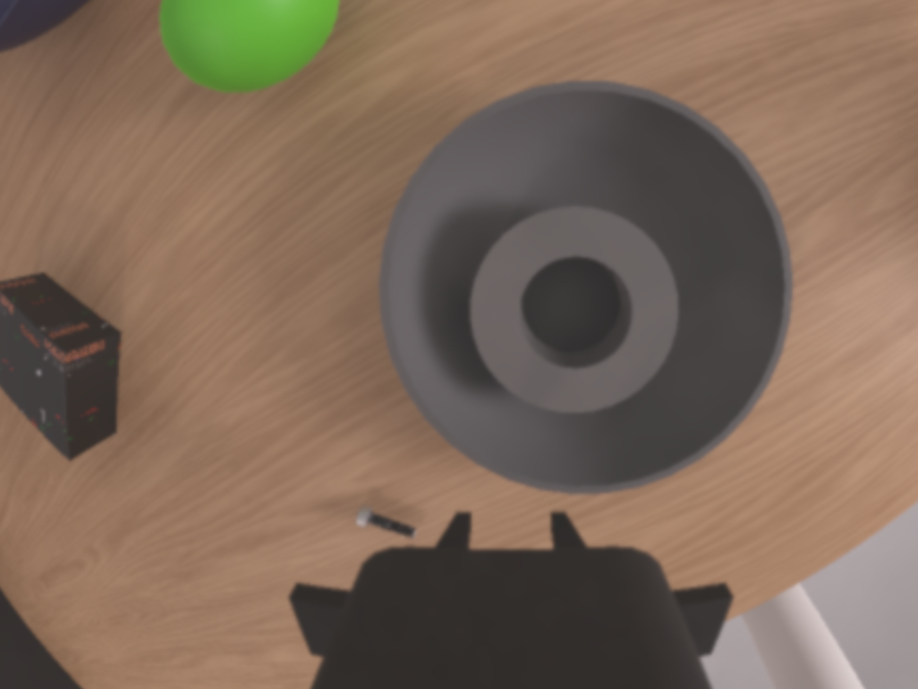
<question>Which side would I find the ball on relative to my fingers, left or right?</question>
<answer>left</answer>
<question>Which way should I jog the tool to line it up with the bowl at <576, 298>, left or right?</question>
<answer>right</answer>
<question>If I want the fingers aimed exactly at the roll of tape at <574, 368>, how do I shift them without going forward?</question>
<answer>0.018 metres right, then 0.040 metres up</answer>
<question>Need the left-right offset of the bolt wrt the fingertips.</question>
<answer>0.050 metres left</answer>
<question>Does the robot need to move its hand up or down, as its camera sees things, to point at the box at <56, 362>?</question>
<answer>up</answer>
<question>Still short of the roll of tape after the jaws advance 0.03 metres straight ahead?</question>
<answer>no</answer>
<question>How far must the fingertips go to be at the spot at <506, 347>?</question>
<answer>0.049 metres</answer>
<question>How should I move, left or right, to get my gripper in line with the box?</question>
<answer>left</answer>
